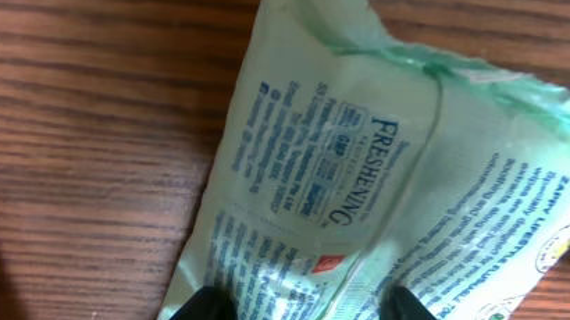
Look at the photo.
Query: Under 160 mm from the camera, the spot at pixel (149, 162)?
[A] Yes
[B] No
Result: A
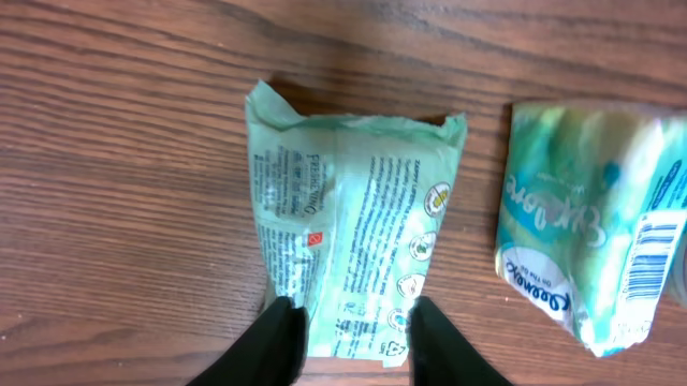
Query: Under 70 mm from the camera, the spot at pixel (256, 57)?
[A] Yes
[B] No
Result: B
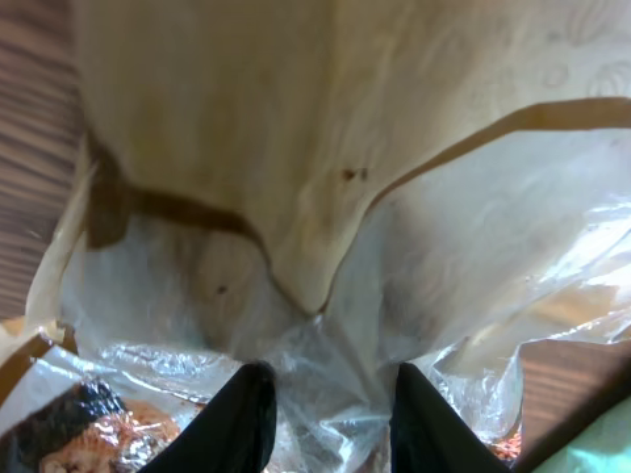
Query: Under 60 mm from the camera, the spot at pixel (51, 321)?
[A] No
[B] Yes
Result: A
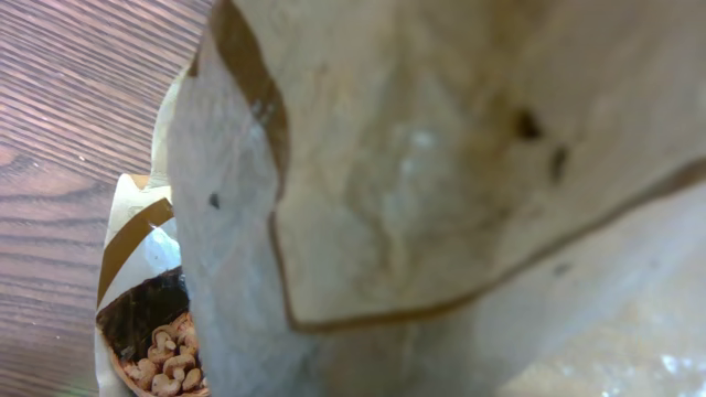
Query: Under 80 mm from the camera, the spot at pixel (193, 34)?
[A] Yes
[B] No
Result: B
